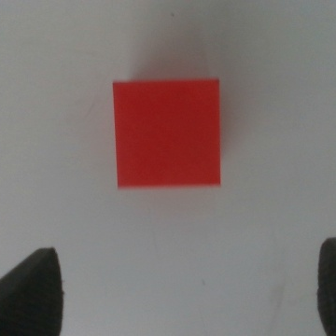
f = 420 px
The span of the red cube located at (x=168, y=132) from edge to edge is 2 inches.
